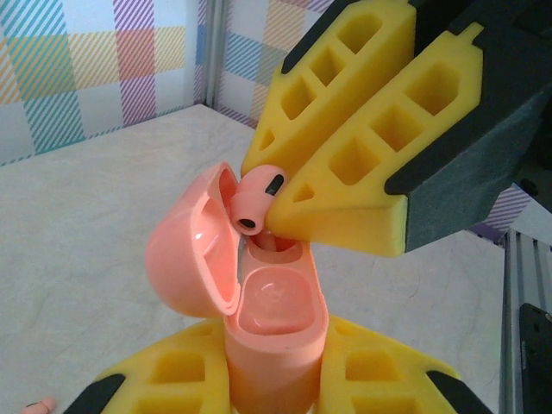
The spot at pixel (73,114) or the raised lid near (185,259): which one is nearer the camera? raised lid near (185,259)
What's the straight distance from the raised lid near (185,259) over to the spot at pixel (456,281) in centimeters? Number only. 53.7
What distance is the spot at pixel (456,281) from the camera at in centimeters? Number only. 49.7
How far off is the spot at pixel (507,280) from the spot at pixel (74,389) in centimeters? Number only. 58.9
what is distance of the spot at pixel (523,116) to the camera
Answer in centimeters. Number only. 6.4
